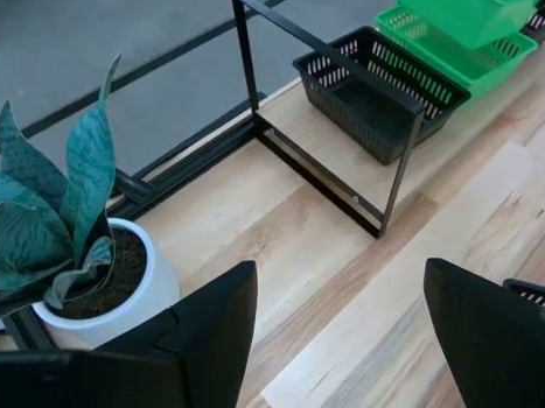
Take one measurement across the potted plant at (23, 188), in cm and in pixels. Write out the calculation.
True size ≈ 16.1 cm
Endpoints: (2, 108), (60, 329)
Apparent size = √((60 - 2)² + (329 - 108)²) = 228 px
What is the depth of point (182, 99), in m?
1.752
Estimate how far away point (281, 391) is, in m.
0.325
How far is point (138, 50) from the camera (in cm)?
195.7
